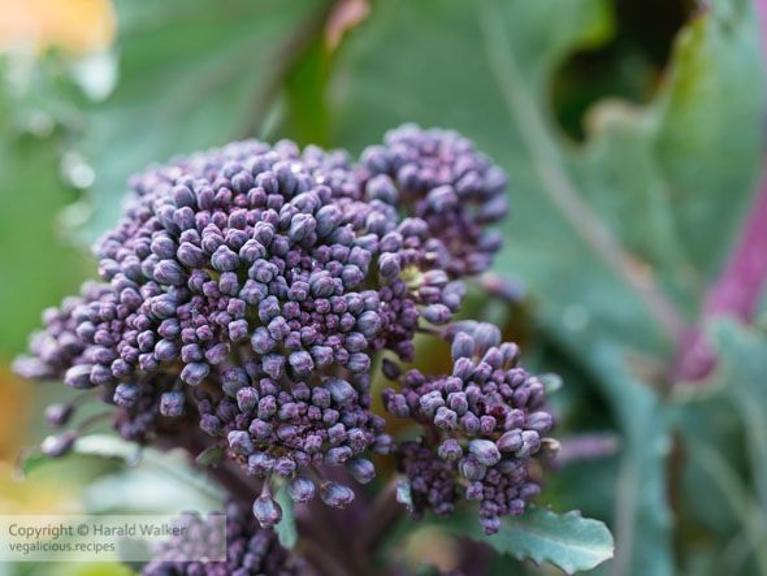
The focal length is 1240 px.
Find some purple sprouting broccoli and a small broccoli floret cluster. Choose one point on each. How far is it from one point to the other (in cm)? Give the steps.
Purple sprouting broccoli: pixel (304, 325), depth ≈ 17.7 cm
Small broccoli floret cluster: pixel (473, 429), depth ≈ 17.6 cm
Difference in the image plane ≈ 2.8 cm
Depth difference = 17.7 − 17.6 = 0.1 cm
Distance = √(difference in the image plane² + depth difference²) = √(2.8² + 0.1²) = 2.8 cm
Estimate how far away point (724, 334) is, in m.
0.243
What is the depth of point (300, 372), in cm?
17.5
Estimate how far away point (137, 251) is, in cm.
18.4
